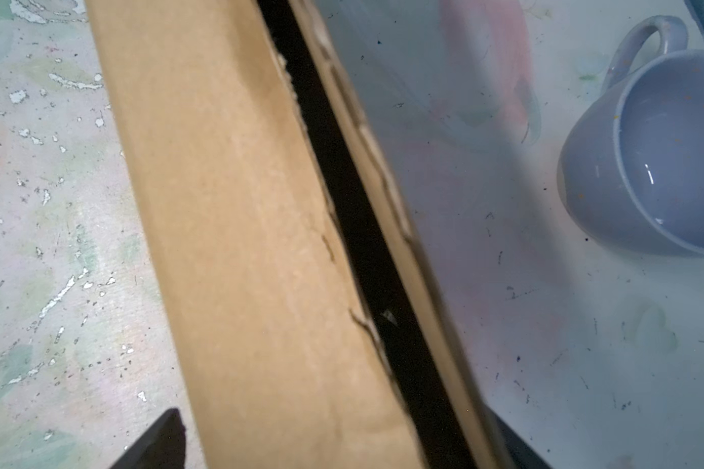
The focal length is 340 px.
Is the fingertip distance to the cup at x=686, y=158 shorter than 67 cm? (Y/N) Y
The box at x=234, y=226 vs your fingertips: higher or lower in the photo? higher
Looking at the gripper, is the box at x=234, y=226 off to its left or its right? left
